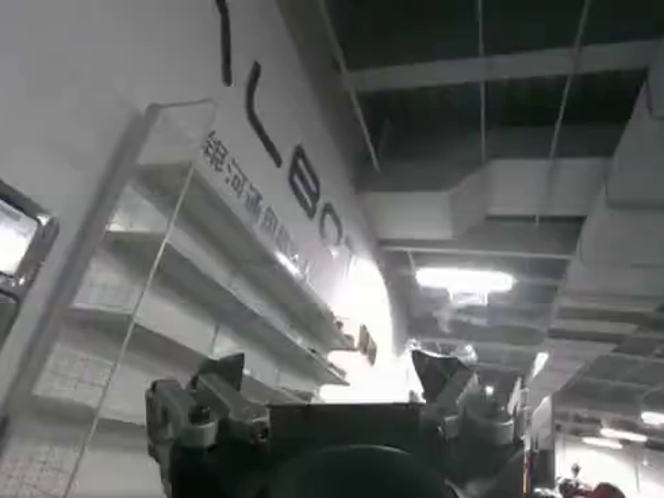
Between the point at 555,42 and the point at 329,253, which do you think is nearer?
the point at 555,42

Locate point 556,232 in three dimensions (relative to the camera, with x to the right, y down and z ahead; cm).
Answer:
(323.1, -24.0, 657.9)

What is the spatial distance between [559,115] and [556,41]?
1.231 metres

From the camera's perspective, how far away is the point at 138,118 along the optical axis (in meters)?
2.247

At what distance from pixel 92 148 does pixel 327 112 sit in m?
3.286

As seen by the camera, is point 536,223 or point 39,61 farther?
point 536,223

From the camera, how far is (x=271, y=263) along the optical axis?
3047mm

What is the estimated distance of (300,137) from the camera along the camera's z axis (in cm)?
425.0

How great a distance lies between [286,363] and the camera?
394.6 centimetres

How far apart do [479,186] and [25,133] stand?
17.099 feet

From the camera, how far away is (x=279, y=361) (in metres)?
3.861

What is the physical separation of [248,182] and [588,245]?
4.717 m

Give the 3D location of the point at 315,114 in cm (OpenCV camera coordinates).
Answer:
(-17.1, -137.5, 461.5)

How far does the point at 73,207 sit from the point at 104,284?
358 millimetres

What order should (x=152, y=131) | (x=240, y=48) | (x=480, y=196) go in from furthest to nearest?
1. (x=480, y=196)
2. (x=240, y=48)
3. (x=152, y=131)

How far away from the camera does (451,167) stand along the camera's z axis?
18.749 feet

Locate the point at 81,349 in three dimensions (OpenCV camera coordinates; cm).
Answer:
(-102.1, 41.0, 176.5)

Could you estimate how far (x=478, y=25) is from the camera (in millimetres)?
4440

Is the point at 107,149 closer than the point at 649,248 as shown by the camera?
Yes

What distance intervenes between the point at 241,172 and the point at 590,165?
13.246ft

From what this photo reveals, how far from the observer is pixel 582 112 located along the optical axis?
16.575 ft

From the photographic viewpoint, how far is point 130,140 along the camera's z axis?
218.7 centimetres

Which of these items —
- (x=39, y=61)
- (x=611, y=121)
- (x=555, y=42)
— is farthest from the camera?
(x=611, y=121)
